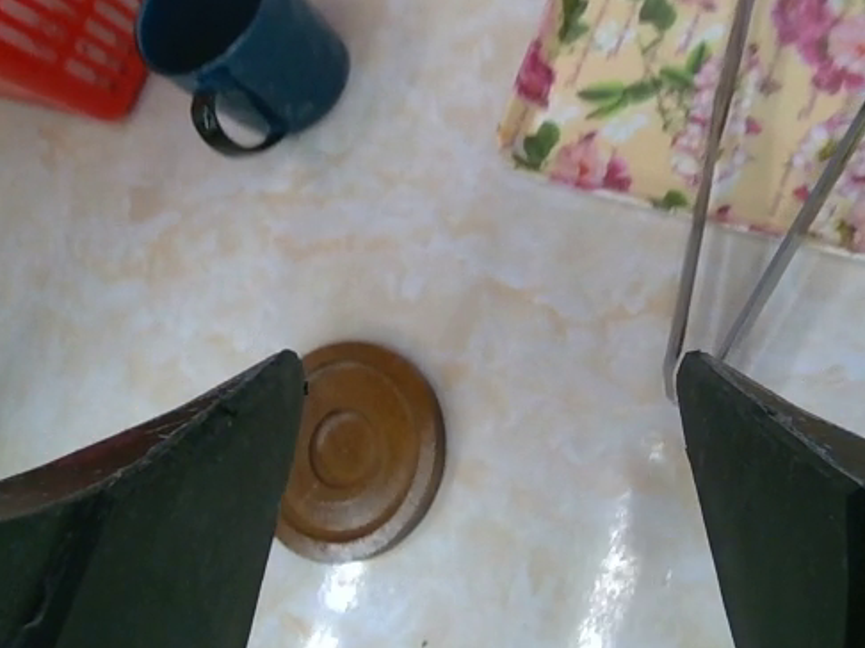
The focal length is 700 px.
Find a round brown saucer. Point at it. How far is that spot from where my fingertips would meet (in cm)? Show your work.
Where the fingertips would meet: pixel (491, 367), depth ≈ 14.9 cm
Round brown saucer: pixel (363, 481), depth ≈ 34.6 cm
Forward = object depth - fingertip depth = 34.6 - 14.9 = 19.7 cm
Right of the fingertips ≈ -6.8 cm
Down from the fingertips ≈ 8.3 cm
Distance = sqrt(forward^2 + right^2 + down^2) = sqrt(19.7^2 + (-6.8)^2 + 8.3^2) = 22.4 cm
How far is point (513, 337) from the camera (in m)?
0.347
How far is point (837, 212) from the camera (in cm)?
30.8
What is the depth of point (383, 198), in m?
0.397
